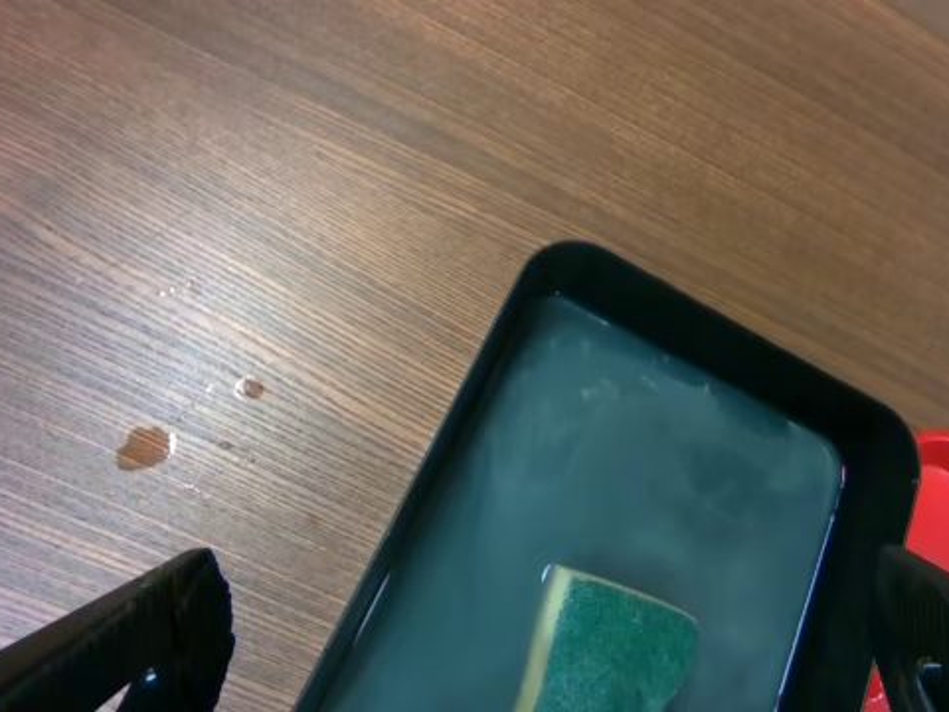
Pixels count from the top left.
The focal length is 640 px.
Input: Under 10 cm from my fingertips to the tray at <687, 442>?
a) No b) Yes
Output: a)
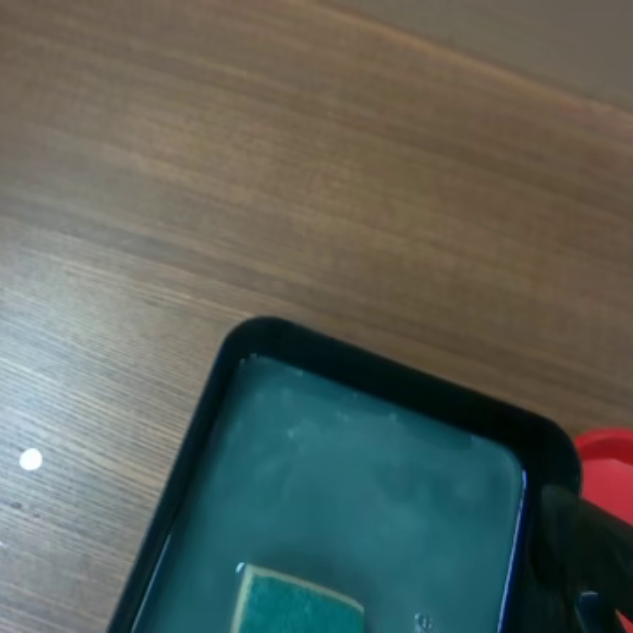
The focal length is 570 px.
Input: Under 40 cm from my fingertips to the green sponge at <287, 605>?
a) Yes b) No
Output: a)
